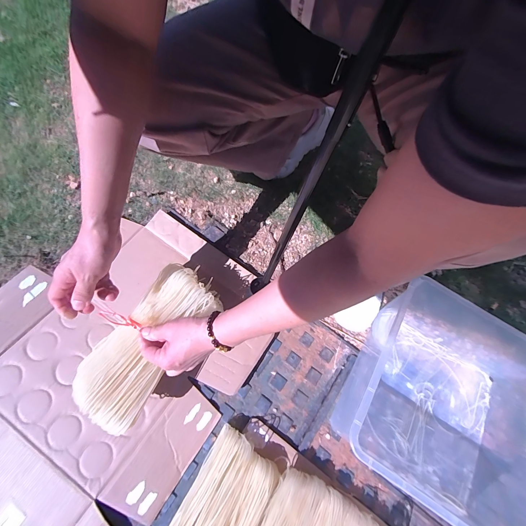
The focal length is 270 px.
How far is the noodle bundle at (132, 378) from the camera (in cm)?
41.4
